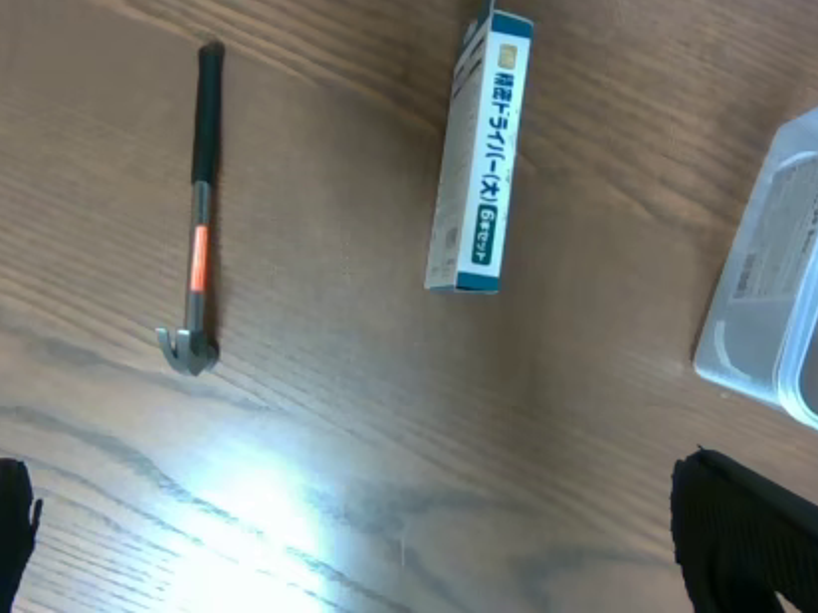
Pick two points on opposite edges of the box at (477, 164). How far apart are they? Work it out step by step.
Actual span ≈ 13.4 cm
Opposite edges: (461, 291), (498, 11)
Span in the image = √((498 − 461)² + (291 − 11)²) = 282 px
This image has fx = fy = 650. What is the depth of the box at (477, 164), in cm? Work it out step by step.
Distance = focal length × actual span ÷ span in the image = 650 × 13.4 ÷ 282 = 30.9 cm
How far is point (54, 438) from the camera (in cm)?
36.1
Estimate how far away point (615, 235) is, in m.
0.38
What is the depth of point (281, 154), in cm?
37.7
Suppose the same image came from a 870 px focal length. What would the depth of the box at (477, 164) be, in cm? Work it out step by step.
Distance = focal length × actual span ÷ span in the image = 870 × 13.4 ÷ 282 = 41.3 cm
